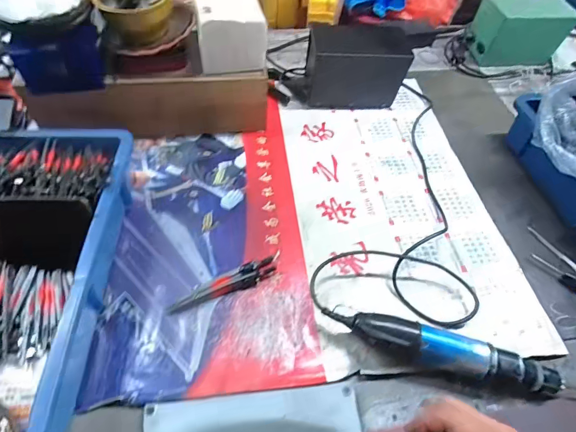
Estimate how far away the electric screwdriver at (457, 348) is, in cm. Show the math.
Edges: (351, 327), (563, 381)
Real size parallel to the image plane ≈ 22.5 cm
Size in the image = sqrt((563 - 351)^2 + (381 - 327)^2) = 219 px
Focal length ≈ 370 px
Distance = focal length * real size / size in the image = 370 * 22.5 / 219 = 38.0 cm
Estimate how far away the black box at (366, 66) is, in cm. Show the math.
Edges: (306, 58), (414, 58)
Real size parallel to the image plane ≈ 18.7 cm
Size in the image = 414 - 306 = 108 px
Distance = focal length * real size / size in the image = 370 * 18.7 / 108 = 64.1 cm
